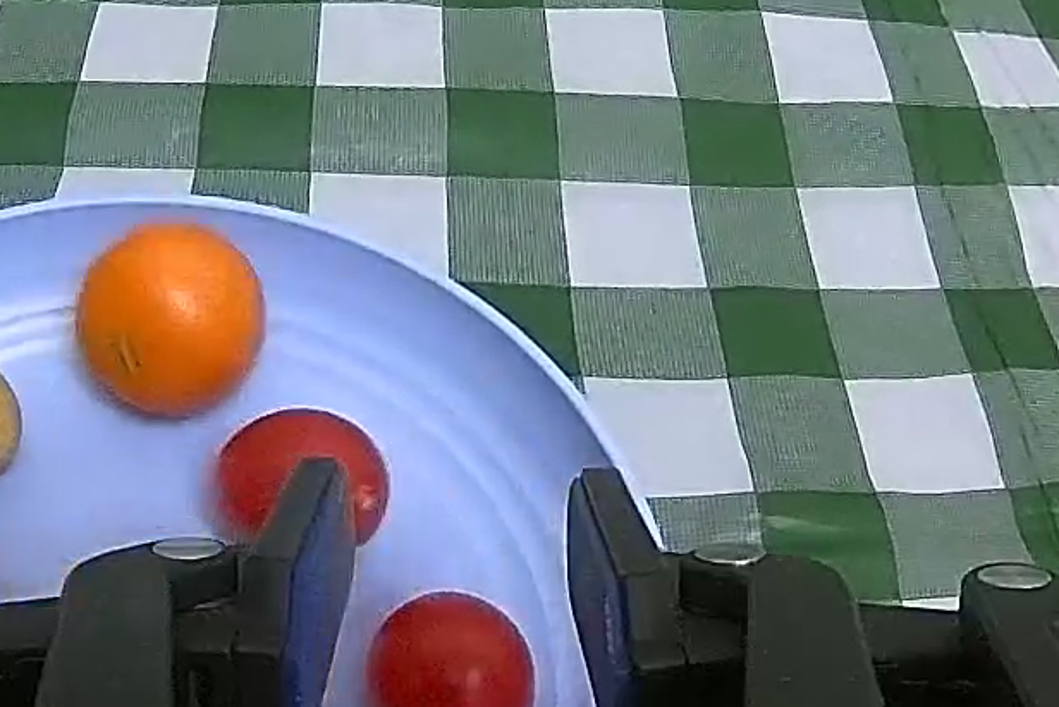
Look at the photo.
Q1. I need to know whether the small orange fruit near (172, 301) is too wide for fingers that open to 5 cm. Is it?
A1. No

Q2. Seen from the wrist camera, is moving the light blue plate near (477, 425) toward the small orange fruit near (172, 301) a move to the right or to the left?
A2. Left

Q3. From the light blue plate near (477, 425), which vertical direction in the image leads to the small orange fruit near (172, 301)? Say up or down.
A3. Up

